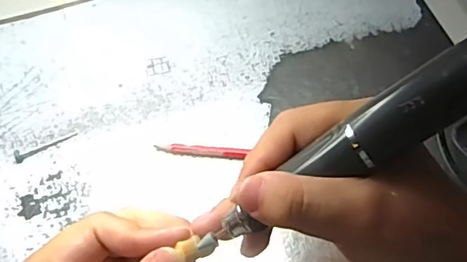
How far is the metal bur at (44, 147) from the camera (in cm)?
41.1
